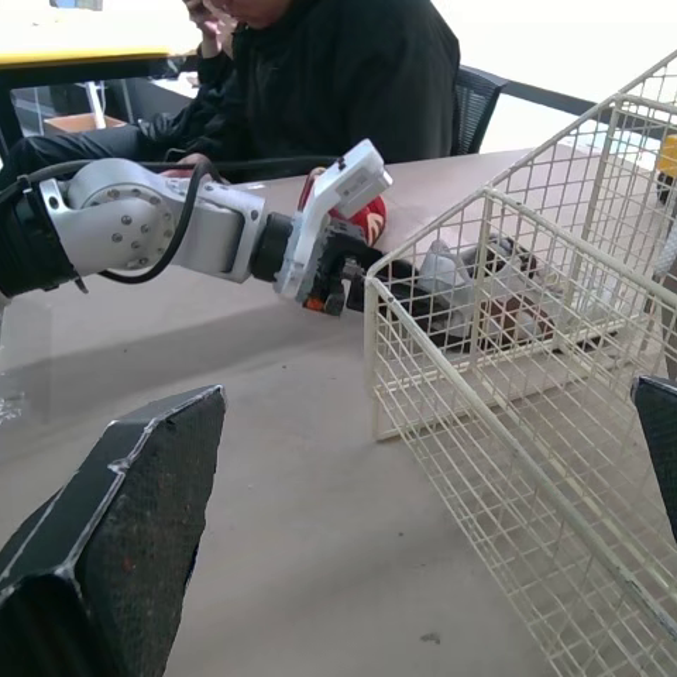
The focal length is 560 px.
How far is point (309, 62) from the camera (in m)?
0.828
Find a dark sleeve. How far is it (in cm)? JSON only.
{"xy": [401, 55], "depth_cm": 78.2}
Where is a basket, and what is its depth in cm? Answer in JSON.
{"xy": [501, 370], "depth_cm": 38.0}
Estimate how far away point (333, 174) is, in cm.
35.5
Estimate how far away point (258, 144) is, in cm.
91.5
